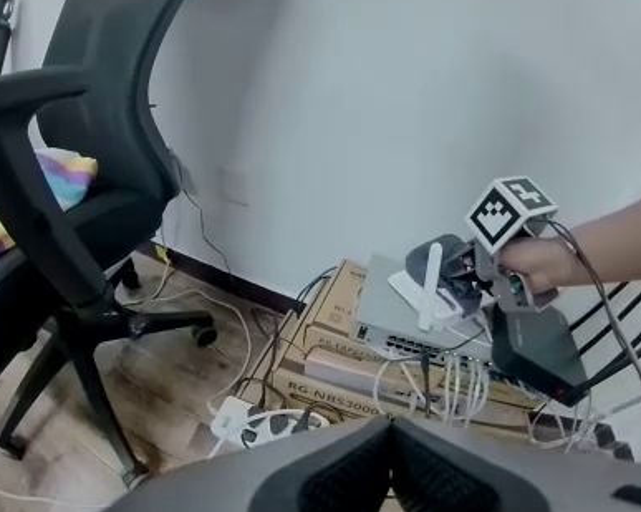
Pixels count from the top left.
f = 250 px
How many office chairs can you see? One
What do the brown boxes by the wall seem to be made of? Cardboard
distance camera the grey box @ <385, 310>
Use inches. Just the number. 14.6
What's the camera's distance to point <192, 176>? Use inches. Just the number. 26.7
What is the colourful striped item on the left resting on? The seat of the black chair
